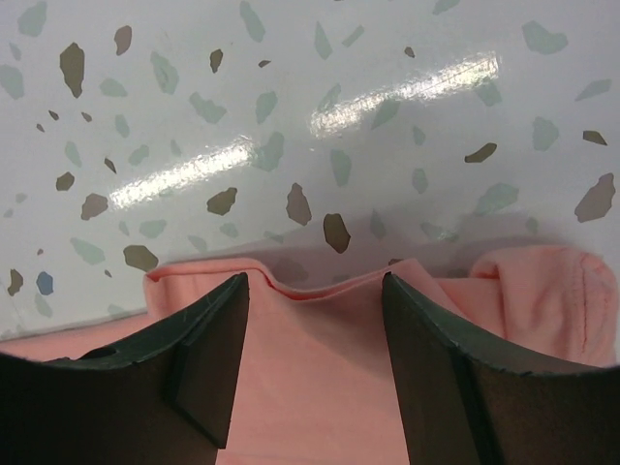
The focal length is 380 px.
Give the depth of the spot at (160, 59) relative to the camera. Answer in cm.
About 18.1 centimeters

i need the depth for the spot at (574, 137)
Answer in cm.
About 15.9 centimeters

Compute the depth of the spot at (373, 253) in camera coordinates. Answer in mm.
About 189 millimeters

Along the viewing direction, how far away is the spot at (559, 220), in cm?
About 16.9 centimeters

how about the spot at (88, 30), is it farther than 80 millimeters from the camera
Yes

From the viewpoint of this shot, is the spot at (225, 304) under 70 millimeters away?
No

